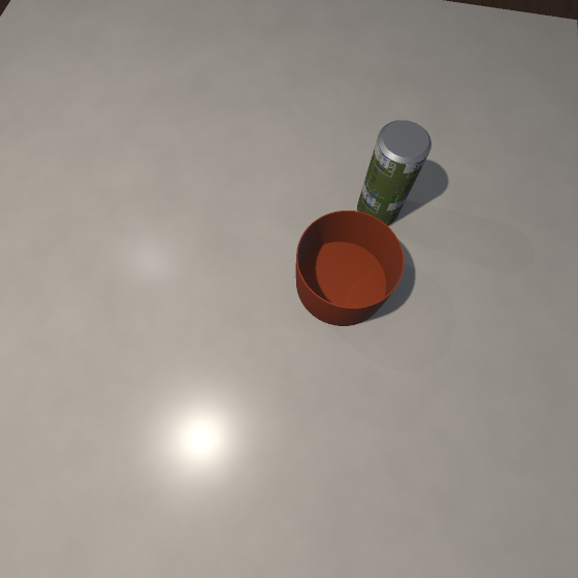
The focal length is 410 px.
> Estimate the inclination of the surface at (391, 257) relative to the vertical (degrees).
~1°
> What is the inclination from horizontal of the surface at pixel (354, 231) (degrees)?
~89°
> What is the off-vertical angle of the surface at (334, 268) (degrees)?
~90°
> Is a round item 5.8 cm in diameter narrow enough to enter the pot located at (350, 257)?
yes
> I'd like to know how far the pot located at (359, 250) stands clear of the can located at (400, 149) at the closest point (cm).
~2.9 cm
